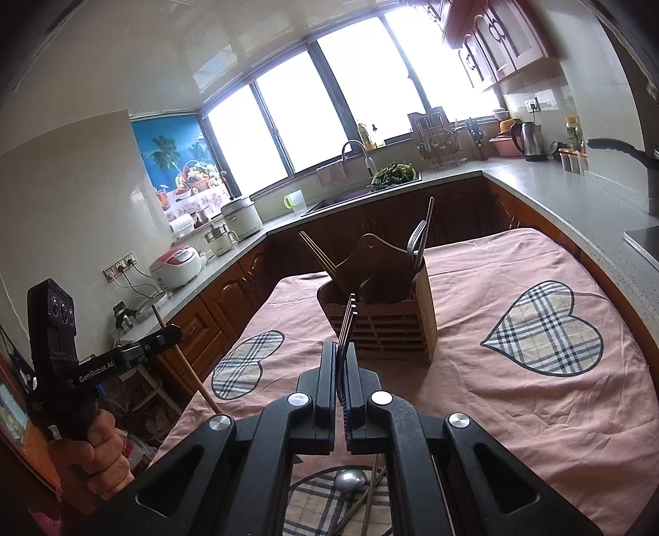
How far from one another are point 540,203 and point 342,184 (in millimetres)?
1573

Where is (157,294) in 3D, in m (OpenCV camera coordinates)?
(-1.091, 0.071, 1.289)

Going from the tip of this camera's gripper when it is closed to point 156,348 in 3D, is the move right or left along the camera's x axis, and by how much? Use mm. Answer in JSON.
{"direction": "left", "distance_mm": 158}

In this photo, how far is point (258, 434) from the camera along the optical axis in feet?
0.207

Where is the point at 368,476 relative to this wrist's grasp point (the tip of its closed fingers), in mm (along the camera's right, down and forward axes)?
(37, 182, 95)

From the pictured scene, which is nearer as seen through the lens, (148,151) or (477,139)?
(477,139)

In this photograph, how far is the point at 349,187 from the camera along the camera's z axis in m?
1.879

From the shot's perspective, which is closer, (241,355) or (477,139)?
(241,355)

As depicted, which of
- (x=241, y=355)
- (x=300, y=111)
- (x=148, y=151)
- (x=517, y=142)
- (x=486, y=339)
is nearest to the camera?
(x=486, y=339)

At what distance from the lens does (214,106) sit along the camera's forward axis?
75.48 inches

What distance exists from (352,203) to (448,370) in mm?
1238

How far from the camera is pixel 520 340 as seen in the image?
288 millimetres

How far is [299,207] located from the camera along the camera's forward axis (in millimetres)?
1891

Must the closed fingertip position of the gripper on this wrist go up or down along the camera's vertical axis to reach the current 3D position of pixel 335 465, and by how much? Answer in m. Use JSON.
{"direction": "down", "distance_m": 0.184}

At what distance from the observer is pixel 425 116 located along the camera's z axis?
4.347 feet

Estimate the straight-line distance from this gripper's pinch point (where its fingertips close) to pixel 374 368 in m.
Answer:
0.269

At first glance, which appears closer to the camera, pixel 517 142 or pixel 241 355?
pixel 241 355

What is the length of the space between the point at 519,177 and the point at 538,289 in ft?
2.416

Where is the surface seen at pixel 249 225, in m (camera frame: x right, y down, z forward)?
(-0.632, -0.428, 1.781)

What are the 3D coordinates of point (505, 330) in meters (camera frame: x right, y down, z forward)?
(0.260, 0.073, 0.319)

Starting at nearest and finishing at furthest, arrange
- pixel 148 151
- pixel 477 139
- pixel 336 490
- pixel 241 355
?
1. pixel 336 490
2. pixel 241 355
3. pixel 477 139
4. pixel 148 151

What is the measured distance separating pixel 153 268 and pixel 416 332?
1514mm

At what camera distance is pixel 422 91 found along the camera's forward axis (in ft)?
4.850

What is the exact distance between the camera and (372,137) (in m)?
1.679

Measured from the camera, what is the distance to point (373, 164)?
5.409ft

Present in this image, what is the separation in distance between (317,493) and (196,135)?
281.2cm

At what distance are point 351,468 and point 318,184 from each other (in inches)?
78.52
